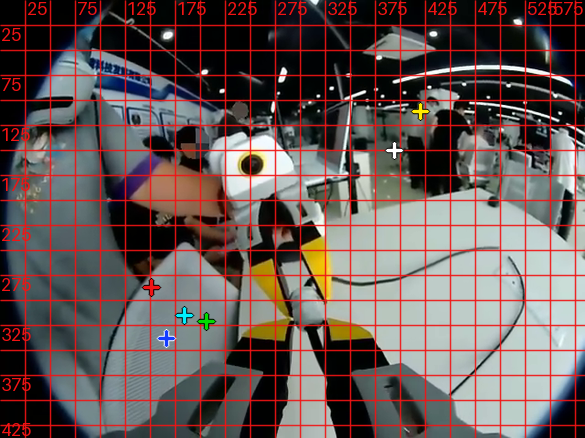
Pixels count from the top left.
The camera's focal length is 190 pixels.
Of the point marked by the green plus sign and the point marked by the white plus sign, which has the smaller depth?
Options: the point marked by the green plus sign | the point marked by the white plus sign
the point marked by the green plus sign
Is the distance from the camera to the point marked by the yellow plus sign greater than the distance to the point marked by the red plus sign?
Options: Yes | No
Yes
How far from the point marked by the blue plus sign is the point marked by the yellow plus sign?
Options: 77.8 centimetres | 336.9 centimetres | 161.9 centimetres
336.9 centimetres
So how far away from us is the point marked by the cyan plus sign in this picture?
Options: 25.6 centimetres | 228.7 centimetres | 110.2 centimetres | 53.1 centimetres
25.6 centimetres
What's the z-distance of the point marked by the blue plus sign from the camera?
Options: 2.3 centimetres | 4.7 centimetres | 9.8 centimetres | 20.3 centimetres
20.3 centimetres
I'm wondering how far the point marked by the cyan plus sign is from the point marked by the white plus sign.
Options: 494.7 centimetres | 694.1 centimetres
494.7 centimetres
